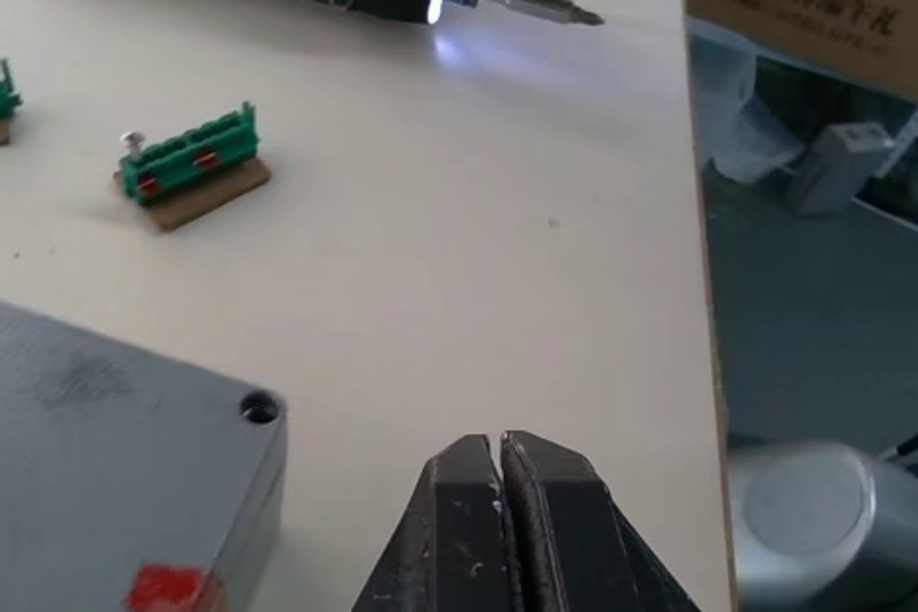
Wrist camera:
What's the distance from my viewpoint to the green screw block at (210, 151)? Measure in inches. 10 inches
